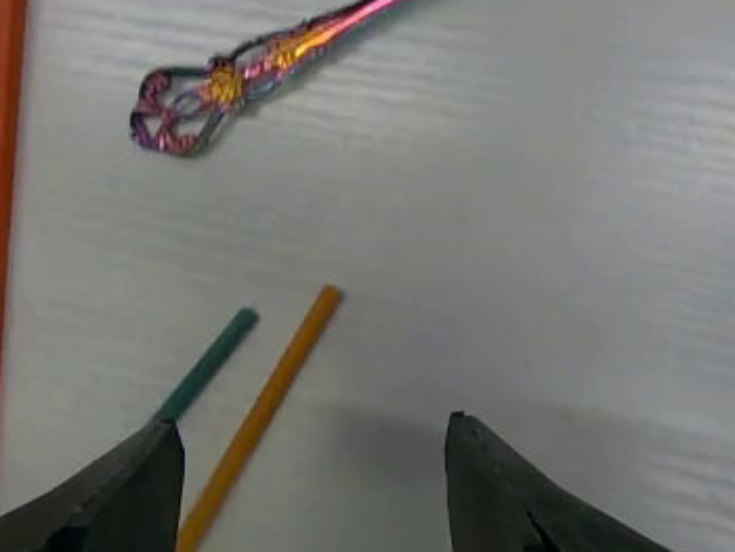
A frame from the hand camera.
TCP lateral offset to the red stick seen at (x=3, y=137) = left by 7.8 centimeters
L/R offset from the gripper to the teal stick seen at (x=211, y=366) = left by 2.6 centimeters
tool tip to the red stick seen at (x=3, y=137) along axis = 8.6 centimeters
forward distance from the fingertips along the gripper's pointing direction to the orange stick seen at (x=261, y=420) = 3.2 centimeters
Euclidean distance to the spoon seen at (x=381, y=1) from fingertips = 9.5 centimeters
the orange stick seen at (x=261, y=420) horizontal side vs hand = left
